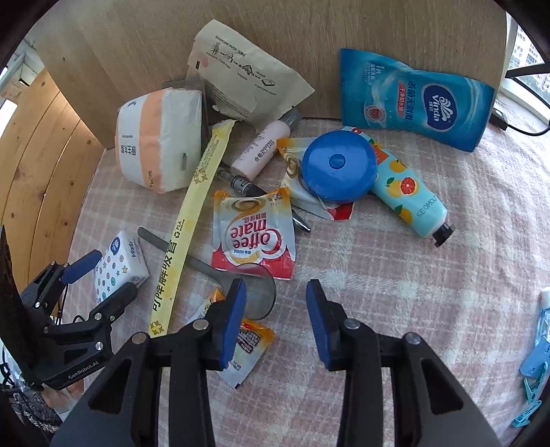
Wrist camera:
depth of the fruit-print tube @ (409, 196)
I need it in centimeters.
It's roughly 10.7 centimeters from the lens.
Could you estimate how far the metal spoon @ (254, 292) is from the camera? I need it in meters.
That's 0.134 meters.
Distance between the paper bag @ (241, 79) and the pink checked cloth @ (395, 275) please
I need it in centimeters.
That's roughly 16.8 centimeters.
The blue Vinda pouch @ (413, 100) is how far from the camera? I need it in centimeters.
That's 10.4 centimeters.
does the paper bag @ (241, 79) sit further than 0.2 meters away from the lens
No.
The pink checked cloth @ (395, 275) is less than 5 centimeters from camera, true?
No.
